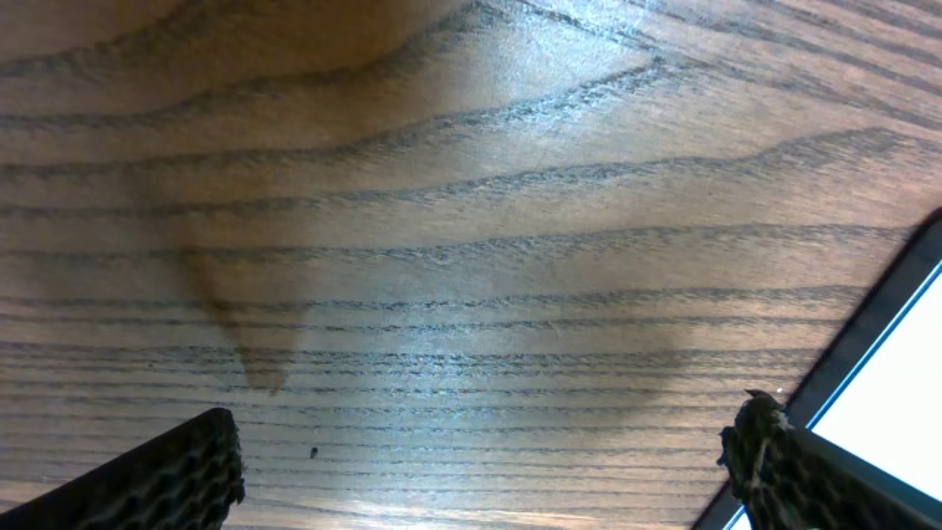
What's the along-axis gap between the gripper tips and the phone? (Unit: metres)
0.026
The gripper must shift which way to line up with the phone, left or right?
right
